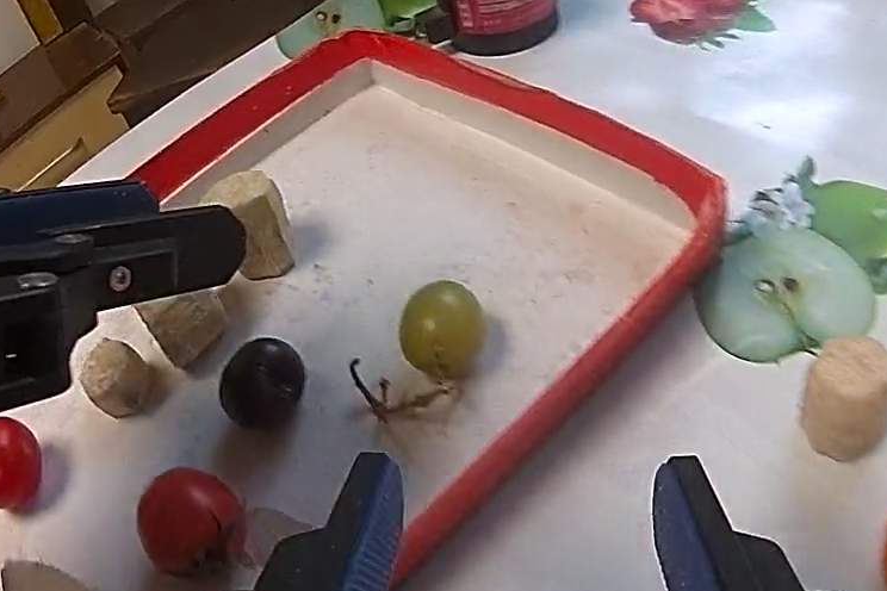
Which side of the dark grape at (262, 380) needs a block so the green grape at (441, 324) can't slide sideways into it, left or right, from the camera's view? Right.
Tracing a straight line with your finger from the green grape at (441, 324) toward the dark grape at (262, 380), do you move right or left? Left.
